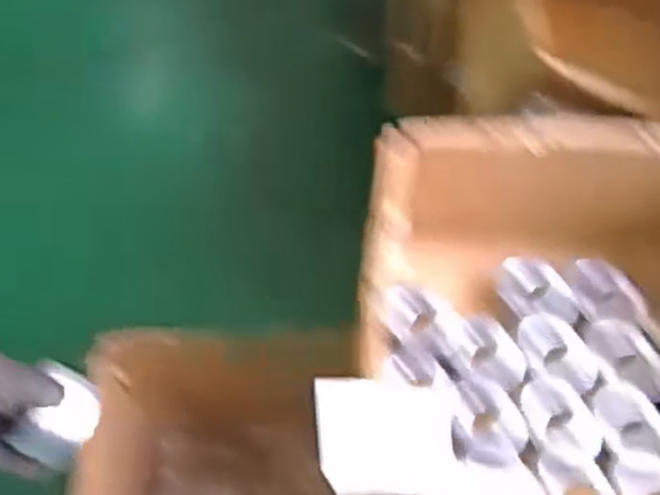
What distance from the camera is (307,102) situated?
2169 mm

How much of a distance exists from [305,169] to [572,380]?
141.2 cm

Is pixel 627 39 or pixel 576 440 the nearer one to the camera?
pixel 576 440

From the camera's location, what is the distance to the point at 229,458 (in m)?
1.088

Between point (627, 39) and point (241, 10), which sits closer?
point (627, 39)

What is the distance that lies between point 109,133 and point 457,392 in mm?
1558

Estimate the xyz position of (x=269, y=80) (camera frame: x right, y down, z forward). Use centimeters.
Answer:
(-15.5, -42.3, 222.1)

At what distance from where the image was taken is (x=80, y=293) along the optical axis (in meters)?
2.005

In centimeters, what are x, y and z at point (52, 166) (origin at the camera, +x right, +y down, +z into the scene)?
(-66.6, -19.4, 205.7)

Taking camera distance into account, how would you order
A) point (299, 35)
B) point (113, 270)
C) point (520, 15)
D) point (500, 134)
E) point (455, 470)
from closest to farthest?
point (455, 470)
point (500, 134)
point (520, 15)
point (113, 270)
point (299, 35)

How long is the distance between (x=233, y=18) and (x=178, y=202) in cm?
51.5

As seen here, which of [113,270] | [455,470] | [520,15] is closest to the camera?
[455,470]

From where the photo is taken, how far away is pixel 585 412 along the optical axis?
764mm

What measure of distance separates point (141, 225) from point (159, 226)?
1.81 inches

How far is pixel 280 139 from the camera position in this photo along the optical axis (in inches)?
83.54

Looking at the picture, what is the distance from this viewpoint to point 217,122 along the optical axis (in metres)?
2.160

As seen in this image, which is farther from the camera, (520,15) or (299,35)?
(299,35)

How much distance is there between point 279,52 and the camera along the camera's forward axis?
7.425 feet

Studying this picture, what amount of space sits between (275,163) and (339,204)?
0.196 meters

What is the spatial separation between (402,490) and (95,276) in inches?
61.44

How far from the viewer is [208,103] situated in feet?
7.285

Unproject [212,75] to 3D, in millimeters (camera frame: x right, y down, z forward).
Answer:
(-307, -445, 2254)

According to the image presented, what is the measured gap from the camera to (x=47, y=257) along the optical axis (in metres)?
2.007
